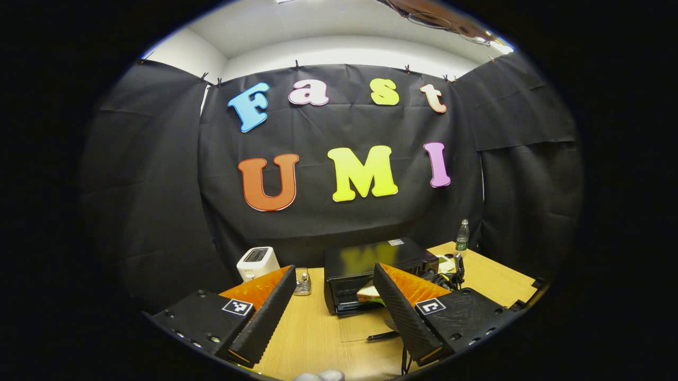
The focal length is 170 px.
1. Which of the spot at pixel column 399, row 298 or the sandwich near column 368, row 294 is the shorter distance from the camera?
The spot at pixel column 399, row 298
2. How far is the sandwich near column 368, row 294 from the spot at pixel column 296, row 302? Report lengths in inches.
Roughly 10.1 inches
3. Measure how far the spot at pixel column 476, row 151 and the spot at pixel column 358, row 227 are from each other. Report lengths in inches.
Roughly 41.5 inches
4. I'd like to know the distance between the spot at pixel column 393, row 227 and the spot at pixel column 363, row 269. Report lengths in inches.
Roughly 18.5 inches
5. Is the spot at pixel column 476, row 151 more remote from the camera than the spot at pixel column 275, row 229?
Yes
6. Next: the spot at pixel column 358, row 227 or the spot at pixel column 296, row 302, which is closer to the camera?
The spot at pixel column 296, row 302
